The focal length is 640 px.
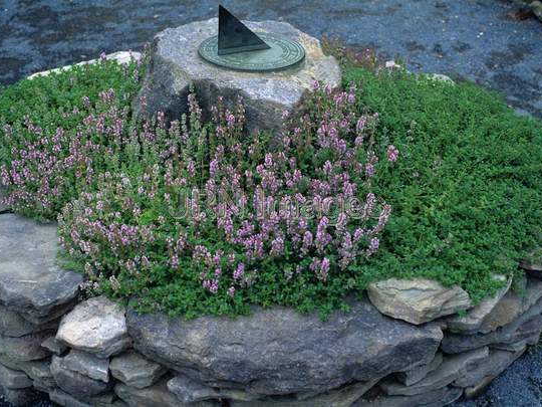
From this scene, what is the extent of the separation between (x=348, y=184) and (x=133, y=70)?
256 cm

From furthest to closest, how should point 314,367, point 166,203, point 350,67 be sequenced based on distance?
point 350,67
point 166,203
point 314,367

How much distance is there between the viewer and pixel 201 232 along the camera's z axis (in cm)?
384

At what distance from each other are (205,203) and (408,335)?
1.47m

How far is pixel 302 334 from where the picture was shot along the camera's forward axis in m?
3.41

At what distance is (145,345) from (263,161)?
1.59m

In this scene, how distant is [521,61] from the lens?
801 cm

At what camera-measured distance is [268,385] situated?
133 inches

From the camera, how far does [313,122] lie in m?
4.58

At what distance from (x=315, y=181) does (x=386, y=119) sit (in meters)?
0.97

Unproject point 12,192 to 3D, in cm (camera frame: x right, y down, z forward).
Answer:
(-170, -7, 425)

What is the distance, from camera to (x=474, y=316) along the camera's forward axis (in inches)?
143

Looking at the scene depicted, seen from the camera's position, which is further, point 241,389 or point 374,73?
point 374,73

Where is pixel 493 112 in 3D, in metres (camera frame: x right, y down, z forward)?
(1.75, -0.72, 5.05)

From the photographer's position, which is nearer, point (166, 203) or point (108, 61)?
point (166, 203)

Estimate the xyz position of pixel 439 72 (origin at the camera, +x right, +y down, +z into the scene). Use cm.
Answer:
(203, -158, 775)

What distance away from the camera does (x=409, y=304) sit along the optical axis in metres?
3.47

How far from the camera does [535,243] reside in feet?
12.8

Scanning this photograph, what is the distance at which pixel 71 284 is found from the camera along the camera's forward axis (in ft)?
12.0

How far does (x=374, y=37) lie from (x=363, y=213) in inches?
211

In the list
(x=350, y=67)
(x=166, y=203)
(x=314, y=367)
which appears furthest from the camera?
(x=350, y=67)

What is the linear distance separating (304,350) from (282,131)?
5.48ft

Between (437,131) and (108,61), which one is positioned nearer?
(437,131)
